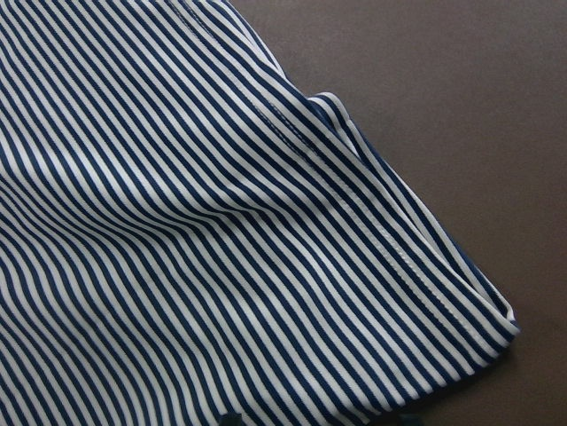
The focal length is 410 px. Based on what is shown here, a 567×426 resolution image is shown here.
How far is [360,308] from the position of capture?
0.189 m

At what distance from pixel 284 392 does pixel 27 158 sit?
0.181 metres

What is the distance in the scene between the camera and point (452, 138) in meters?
0.203

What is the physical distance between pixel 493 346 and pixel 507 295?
24mm

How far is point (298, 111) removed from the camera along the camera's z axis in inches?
7.81

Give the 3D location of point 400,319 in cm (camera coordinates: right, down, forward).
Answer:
(5.3, 4.9, 18.6)

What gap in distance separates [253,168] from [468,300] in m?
0.115

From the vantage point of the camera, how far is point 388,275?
19.0cm

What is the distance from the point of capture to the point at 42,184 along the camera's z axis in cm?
21.1

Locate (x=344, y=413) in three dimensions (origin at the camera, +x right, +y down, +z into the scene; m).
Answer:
(0.026, 0.088, 0.179)

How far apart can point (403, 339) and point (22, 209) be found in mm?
205

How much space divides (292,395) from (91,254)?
125 millimetres

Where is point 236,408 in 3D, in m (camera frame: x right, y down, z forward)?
(-0.022, 0.089, 0.186)

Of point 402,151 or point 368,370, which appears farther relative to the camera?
point 402,151

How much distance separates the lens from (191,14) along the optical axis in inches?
9.04

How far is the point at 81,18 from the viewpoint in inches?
9.52

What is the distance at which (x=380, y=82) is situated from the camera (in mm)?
215

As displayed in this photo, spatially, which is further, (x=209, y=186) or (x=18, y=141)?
(x=18, y=141)

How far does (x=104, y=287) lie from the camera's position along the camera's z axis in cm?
20.6

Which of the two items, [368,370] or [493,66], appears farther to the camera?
[493,66]

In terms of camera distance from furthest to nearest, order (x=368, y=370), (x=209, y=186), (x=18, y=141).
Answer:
1. (x=18, y=141)
2. (x=209, y=186)
3. (x=368, y=370)

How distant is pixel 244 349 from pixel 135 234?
80 millimetres

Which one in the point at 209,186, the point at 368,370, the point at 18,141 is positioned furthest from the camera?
the point at 18,141
